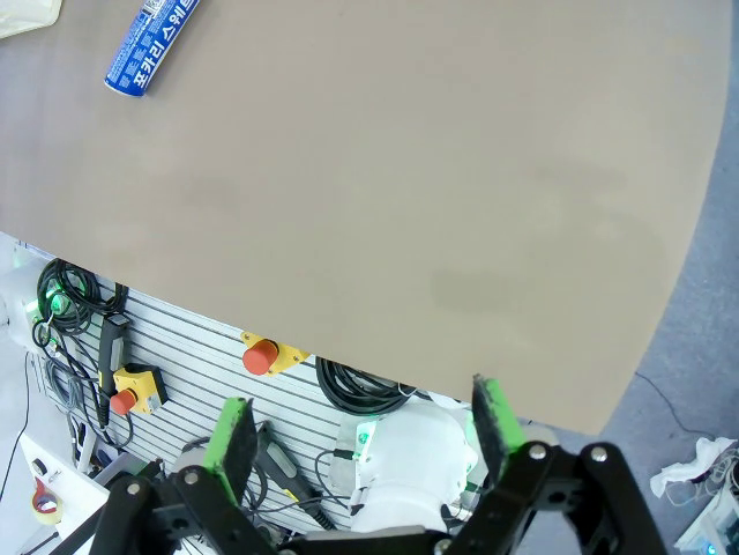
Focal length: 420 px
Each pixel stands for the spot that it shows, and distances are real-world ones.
Input: Measure the spot at pixel column 335, row 288 to the spot at pixel column 445, row 490, straight line.
Output: That's roughly 10.9 inches.
Input: Give me the depth of the spot at pixel column 335, row 288.
Output: It's about 16.0 inches away.
Input: Can you tell how far the spot at pixel column 521, row 385 is from the camera?
Output: Maybe 15.6 inches.
Input: depth check: the spot at pixel column 445, row 490 beyond the spot at pixel column 207, row 430?
Output: No
Input: need distance the spot at pixel column 521, row 385 to the spot at pixel column 83, row 286
Output: They're about 29.3 inches apart.
